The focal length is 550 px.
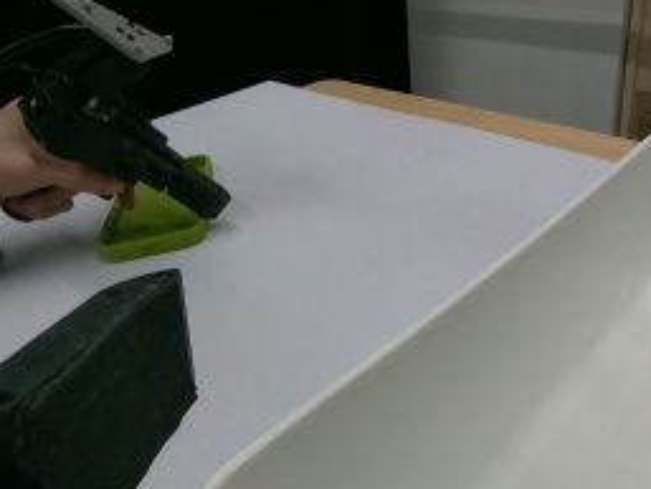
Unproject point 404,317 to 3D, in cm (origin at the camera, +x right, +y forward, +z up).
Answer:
(4.4, 30.1, -4.0)

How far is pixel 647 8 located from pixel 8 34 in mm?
1292

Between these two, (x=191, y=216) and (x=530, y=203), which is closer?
(x=530, y=203)

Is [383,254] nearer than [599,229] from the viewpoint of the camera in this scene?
No

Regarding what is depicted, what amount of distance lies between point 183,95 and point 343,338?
952 mm

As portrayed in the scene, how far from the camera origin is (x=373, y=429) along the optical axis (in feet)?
0.500

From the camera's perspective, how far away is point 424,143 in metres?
0.510

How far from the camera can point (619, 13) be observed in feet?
4.000

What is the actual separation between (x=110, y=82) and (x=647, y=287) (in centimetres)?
34.3

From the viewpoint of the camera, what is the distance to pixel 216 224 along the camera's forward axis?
43.7cm

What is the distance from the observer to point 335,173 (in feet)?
1.581

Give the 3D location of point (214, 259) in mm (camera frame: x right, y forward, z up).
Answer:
(-74, 393, -11)

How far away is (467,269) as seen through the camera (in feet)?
1.075

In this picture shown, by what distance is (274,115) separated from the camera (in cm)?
65.3

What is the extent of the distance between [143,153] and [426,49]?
135.6 cm

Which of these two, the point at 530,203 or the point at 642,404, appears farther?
the point at 530,203

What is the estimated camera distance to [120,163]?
1.275 ft

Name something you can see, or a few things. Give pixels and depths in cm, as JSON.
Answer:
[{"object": "white bin", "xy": [632, 201], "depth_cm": 22.9}]
